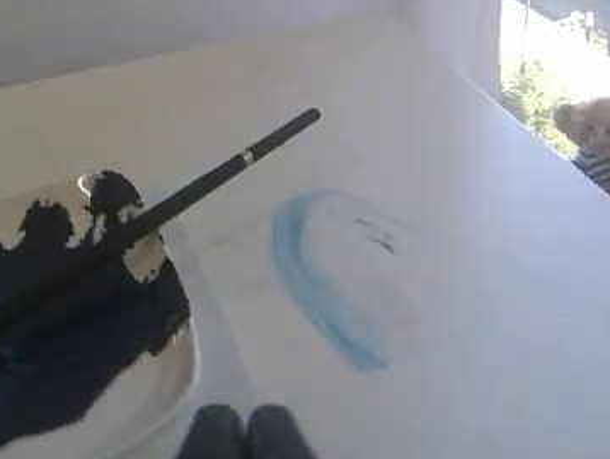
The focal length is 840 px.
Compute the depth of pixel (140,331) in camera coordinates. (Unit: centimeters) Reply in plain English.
39.3 centimeters, roughly.
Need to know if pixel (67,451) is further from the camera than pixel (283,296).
No
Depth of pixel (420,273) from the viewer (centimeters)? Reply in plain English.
The depth is 41.9 centimeters.
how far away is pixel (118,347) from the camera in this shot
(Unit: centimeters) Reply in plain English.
38.5 centimeters from the camera.
